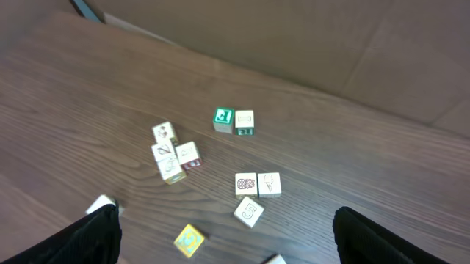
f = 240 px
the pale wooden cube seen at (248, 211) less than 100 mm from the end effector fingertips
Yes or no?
no
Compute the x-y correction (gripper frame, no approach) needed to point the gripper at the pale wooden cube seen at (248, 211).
20 mm right, 157 mm down
